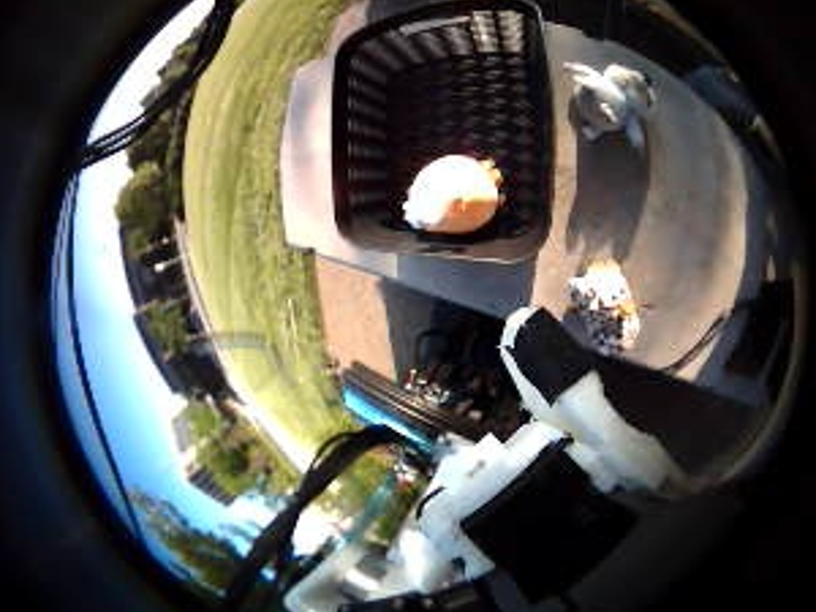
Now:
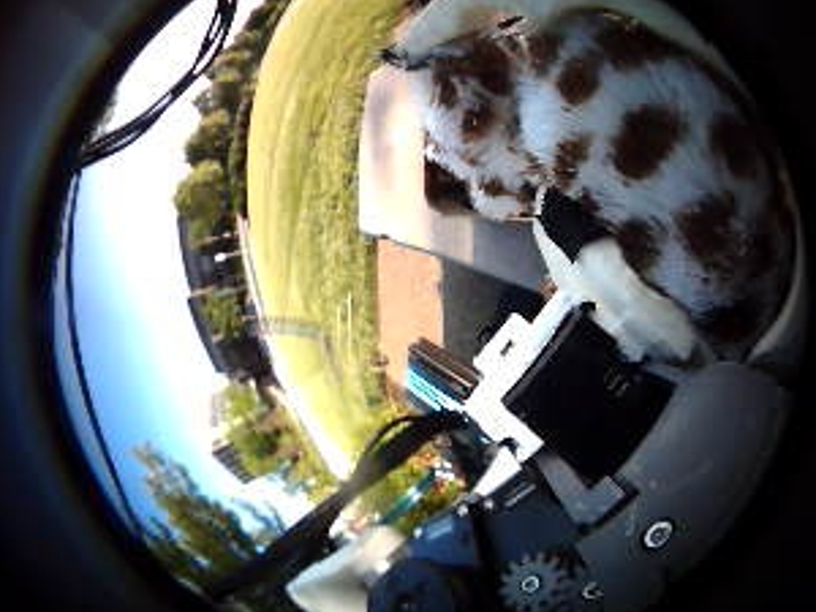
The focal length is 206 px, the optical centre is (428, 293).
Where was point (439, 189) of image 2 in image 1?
[352, 209]
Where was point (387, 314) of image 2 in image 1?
[331, 316]
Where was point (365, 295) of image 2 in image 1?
[307, 298]
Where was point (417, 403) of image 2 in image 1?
[366, 422]
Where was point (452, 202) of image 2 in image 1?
[369, 221]
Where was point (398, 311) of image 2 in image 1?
[342, 313]
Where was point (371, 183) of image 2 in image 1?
[293, 190]
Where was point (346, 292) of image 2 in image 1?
[287, 296]
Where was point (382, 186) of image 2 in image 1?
[304, 195]
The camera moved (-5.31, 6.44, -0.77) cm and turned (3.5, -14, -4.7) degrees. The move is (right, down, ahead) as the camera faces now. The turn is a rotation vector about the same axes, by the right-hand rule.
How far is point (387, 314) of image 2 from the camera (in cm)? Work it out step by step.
In image 1: (331, 316)
Lens distortion: small
Without the rotation = (331, 316) rotated by (-3.5, 14, 4.7) degrees = (385, 321)
Parallax in y = 321 - 314 = 7 px, too small to triangulate
Depth ≈ 174.5 cm
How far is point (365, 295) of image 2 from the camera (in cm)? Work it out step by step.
In image 1: (307, 298)
Lens distortion: too large to triangulate
Depth ≈ 184.2 cm
